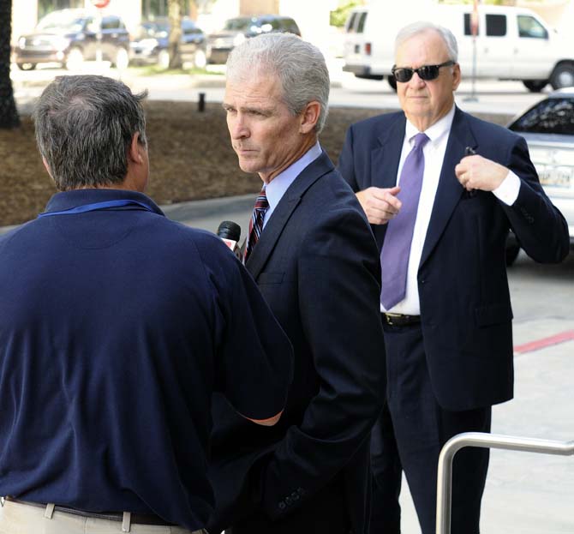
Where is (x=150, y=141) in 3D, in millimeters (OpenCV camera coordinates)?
(-1832, -1677, 15594)

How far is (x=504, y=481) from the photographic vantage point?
553cm

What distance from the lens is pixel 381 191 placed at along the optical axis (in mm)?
3582

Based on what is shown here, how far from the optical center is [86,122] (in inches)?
90.1

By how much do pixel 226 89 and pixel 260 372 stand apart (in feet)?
2.39

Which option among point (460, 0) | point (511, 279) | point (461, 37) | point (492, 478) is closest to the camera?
point (492, 478)

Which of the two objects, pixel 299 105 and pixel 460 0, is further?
pixel 460 0

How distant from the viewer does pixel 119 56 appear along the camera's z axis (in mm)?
36656

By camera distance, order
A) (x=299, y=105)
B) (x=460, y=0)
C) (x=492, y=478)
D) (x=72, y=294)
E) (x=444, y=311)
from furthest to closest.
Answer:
(x=460, y=0) > (x=492, y=478) > (x=444, y=311) > (x=299, y=105) > (x=72, y=294)

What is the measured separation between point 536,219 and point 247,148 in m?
1.25

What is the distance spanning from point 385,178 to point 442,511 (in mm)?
1106

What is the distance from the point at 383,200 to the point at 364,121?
0.66 meters

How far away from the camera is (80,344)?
2.22 m

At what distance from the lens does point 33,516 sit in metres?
2.32

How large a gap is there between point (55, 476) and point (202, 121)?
16.1 metres

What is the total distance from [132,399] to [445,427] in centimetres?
169

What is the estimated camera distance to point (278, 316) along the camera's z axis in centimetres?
263

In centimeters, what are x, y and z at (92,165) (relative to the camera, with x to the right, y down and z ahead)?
(-39, -20, 231)

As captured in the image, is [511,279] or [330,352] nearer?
[330,352]

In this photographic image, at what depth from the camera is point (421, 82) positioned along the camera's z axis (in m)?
3.79

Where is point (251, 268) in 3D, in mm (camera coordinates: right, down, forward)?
(-83, 4, 2707)

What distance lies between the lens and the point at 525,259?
37.1 feet

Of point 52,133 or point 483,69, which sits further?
point 483,69
